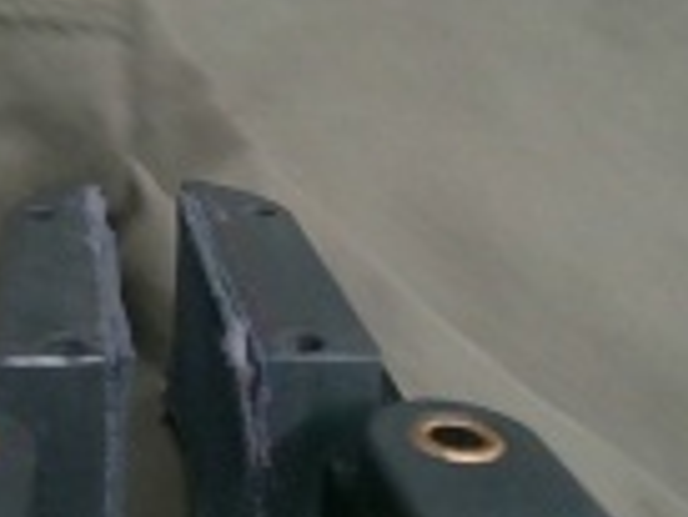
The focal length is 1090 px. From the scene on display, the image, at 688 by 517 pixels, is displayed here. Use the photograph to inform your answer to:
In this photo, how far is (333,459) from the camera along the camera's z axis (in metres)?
0.08

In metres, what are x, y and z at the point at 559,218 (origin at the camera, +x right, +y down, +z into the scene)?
(0.026, -0.005, 0.148)

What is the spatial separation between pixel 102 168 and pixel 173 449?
30mm

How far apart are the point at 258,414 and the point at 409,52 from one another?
7.7cm

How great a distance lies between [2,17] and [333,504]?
55mm

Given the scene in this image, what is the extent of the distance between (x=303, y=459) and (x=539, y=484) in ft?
0.06

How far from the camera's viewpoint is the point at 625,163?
15.7 cm

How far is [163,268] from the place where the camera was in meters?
0.11

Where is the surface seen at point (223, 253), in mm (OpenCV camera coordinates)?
(-11, 0, 96)

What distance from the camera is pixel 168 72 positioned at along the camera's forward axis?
0.410ft

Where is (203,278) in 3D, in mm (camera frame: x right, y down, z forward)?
(-12, 2, 95)

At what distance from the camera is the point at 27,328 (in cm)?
8.0

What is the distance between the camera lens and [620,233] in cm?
15.1

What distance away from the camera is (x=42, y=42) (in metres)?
0.10

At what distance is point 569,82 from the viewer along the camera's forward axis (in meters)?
0.16

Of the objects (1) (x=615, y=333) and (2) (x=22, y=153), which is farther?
(1) (x=615, y=333)

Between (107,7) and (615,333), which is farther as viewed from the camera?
(615,333)

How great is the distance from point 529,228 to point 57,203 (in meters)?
0.07

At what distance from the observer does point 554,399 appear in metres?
0.14
